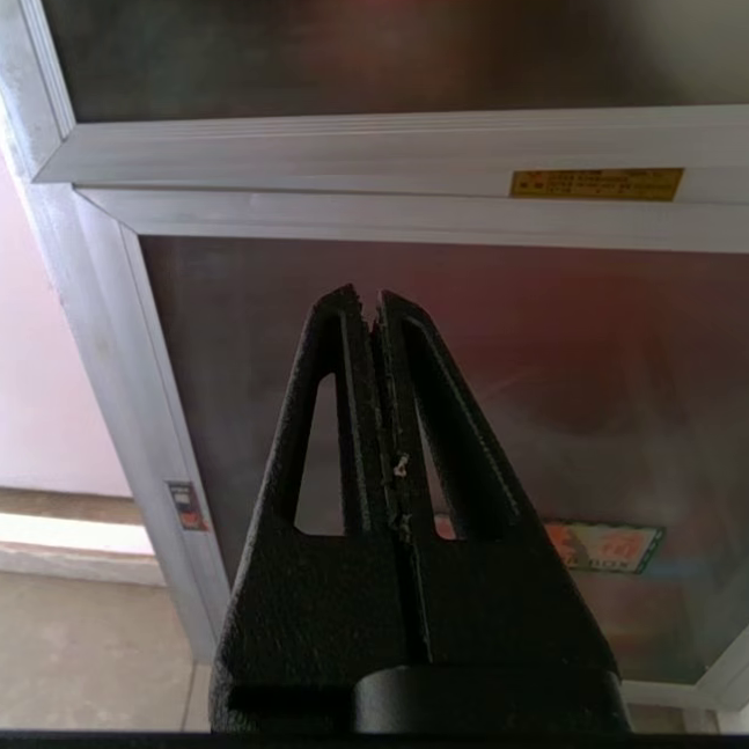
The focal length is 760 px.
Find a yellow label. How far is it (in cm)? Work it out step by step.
Position in the image: (595, 184)
Opposite edges: (511, 185), (678, 185)
Apparent size = 678 − 511 = 167 px
True size ≈ 8.7 cm
Distance = focal length × true size / apparent size = 760 × 8.7 / 167 = 39.6 cm
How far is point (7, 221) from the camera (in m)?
0.787
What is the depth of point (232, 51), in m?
0.398
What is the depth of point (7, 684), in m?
1.173
